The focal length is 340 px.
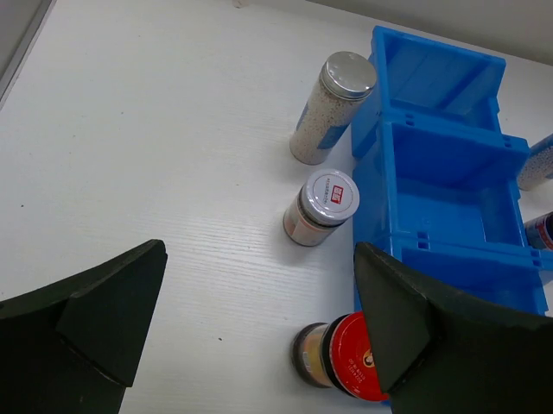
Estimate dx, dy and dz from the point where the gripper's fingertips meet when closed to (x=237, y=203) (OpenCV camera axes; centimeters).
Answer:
(-3.6, -2.5, 28.5)

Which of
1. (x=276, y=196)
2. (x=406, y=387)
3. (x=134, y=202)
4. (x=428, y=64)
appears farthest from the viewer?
(x=428, y=64)

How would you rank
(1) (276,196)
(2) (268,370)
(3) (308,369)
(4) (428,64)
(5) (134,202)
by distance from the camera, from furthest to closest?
(4) (428,64) > (1) (276,196) > (5) (134,202) > (2) (268,370) > (3) (308,369)

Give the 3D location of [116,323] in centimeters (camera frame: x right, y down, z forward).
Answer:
(-4.8, 3.5, 10.5)

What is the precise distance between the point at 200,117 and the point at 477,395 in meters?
0.46

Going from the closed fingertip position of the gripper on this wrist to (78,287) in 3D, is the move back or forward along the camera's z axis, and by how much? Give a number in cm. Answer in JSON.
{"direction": "back", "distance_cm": 5.9}

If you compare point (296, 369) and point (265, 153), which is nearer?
point (296, 369)

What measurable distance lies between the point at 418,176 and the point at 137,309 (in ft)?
1.51

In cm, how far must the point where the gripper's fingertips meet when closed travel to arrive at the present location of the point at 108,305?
6.6

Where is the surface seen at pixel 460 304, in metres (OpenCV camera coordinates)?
(0.045, 0.022, 0.078)

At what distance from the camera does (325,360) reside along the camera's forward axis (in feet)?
0.89

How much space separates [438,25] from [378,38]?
1.042ft

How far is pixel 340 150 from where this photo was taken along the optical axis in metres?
0.50

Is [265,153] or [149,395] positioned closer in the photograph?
[149,395]

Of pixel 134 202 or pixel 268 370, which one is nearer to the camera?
pixel 268 370

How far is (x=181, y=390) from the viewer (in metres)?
0.34

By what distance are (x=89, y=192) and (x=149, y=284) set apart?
0.32 metres

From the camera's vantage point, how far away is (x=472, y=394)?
65 millimetres

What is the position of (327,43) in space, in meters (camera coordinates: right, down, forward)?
(0.101, -0.290, 0.585)

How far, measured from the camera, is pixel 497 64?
48.2 cm

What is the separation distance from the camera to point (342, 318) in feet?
0.91

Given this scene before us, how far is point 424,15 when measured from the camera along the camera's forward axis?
0.65 m

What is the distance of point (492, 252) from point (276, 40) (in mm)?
447

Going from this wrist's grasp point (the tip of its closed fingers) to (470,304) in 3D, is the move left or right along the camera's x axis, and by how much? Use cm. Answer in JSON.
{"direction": "right", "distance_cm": 5.2}

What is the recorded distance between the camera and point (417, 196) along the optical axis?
494mm

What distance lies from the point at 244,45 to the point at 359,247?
19.57 inches

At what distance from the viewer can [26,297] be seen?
0.09 m
